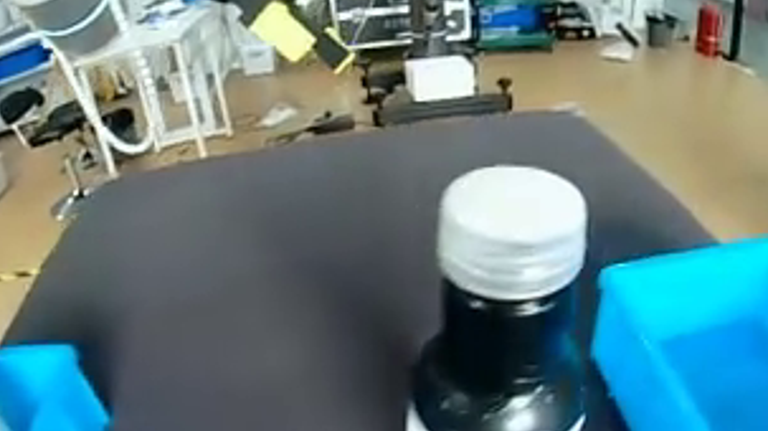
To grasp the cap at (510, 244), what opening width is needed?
Close to 3.8 cm.
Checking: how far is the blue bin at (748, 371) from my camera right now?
It's roughly 31.1 cm from the lens.
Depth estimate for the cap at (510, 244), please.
Roughly 13.1 cm from the viewpoint.
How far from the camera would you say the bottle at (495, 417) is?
The depth is 15.9 cm.
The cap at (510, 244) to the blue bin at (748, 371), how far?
Estimated: 29.7 cm.
